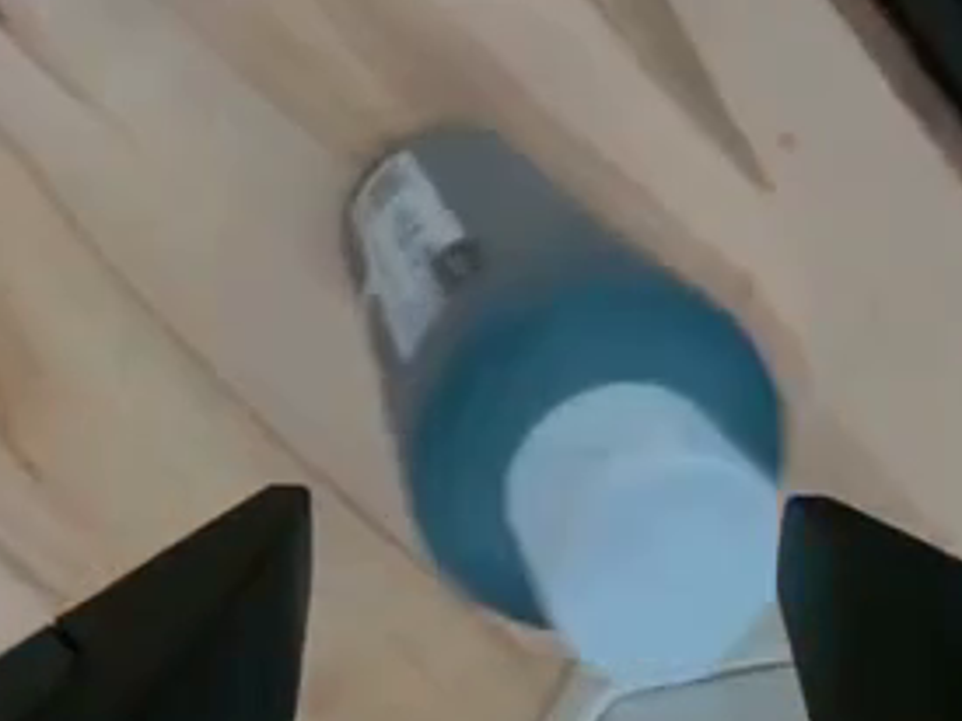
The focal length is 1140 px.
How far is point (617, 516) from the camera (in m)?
0.107
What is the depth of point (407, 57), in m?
0.258
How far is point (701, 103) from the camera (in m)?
0.272
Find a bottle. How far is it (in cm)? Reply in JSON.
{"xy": [585, 407], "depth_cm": 11.9}
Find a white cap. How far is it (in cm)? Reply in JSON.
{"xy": [638, 498], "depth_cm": 10.7}
